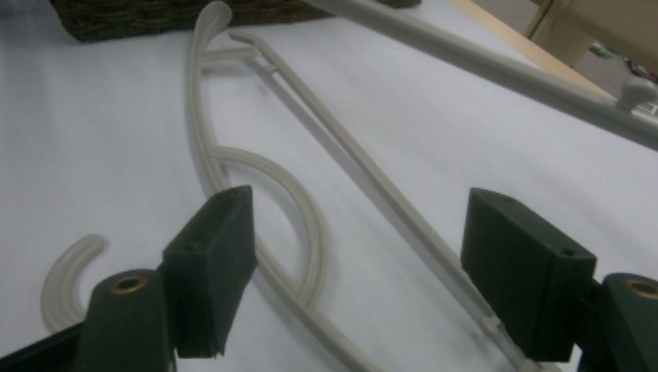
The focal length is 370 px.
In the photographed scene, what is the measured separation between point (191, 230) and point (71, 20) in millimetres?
301

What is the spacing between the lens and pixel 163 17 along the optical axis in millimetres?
312

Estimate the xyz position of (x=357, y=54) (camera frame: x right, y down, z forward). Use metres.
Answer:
(0.028, -0.129, 0.358)

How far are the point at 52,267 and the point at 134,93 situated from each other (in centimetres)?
14.3

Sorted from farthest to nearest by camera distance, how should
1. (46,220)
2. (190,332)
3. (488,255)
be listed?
1. (46,220)
2. (488,255)
3. (190,332)

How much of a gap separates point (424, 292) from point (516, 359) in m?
0.05

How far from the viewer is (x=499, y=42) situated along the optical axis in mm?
431

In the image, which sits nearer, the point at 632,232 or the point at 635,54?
the point at 632,232

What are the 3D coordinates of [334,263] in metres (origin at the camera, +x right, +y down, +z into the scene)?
(0.003, 0.044, 0.206)

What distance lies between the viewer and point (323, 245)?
8.31 inches

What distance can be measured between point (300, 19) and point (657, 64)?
59.88 inches

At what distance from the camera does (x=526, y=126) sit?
1.071 ft

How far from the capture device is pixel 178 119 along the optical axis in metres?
0.26

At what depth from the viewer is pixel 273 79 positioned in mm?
308

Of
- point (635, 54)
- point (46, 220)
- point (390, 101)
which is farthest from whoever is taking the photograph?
point (635, 54)

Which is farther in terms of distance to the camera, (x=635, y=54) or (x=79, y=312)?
(x=635, y=54)

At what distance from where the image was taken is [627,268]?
0.781 feet

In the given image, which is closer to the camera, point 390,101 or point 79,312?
point 79,312

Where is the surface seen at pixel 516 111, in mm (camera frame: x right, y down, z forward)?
(175, -70, 340)

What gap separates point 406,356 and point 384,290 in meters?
0.04

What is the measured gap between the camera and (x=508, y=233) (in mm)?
83

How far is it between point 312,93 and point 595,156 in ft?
0.82

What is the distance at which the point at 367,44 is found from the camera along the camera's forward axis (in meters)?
0.38
